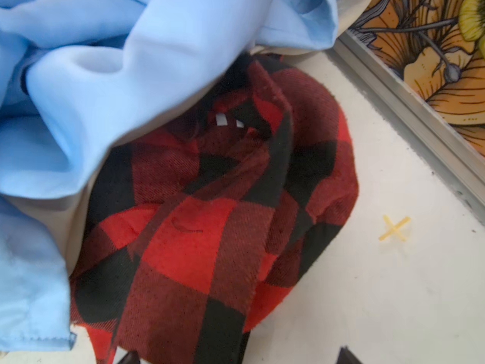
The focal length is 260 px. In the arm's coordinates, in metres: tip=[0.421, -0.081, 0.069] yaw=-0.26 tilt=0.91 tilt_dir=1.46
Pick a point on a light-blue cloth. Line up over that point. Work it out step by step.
Light-blue cloth: pixel (112, 78)
Where the gripper would land: (234, 363)
Gap right in the image ≈ -0.019 m
Gap up in the image ≈ 0.065 m
Image right, in the arm's axes = (cos(yaw), sin(yaw)) = (cos(-0.26), sin(-0.26)) = (0.966, -0.257)
Image up, in the arm's axes = (-sin(yaw), cos(yaw)) = (0.257, 0.966)
Move = gap right × image right + gap up × image up = -0.019 × (0.966, -0.257) + 0.065 × (0.257, 0.966) = (-0.002, 0.068) m
New position = tip + move = (0.421, -0.081) + (-0.002, 0.068) = (0.419, -0.013) m
Distance to move = √((-0.002)² + 0.068²) = 0.068 m
Lined up already (within 0.02 m)? 0.068 ≥ 0.02, so no
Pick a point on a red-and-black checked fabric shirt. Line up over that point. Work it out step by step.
Red-and-black checked fabric shirt: pixel (220, 205)
Where the gripper would land: (234, 363)
Gap right in the image ≈ -0.002 m
Gap up in the image ≈ 0.052 m
Image right, in the arm's axes = (cos(yaw), sin(yaw)) = (cos(-0.26), sin(-0.26)) = (0.966, -0.257)
Image up, in the arm's axes = (-sin(yaw), cos(yaw)) = (0.257, 0.966)
Move = gap right × image right + gap up × image up = -0.002 × (0.966, -0.257) + 0.052 × (0.257, 0.966) = (0.011, 0.051) m
New position = tip + move = (0.421, -0.081) + (0.011, 0.051) = (0.432, -0.030) m
Distance to move = √(0.011² + 0.051²) = 0.052 m
Lined up already (within 0.02 m)? 0.052 ≥ 0.02, so no
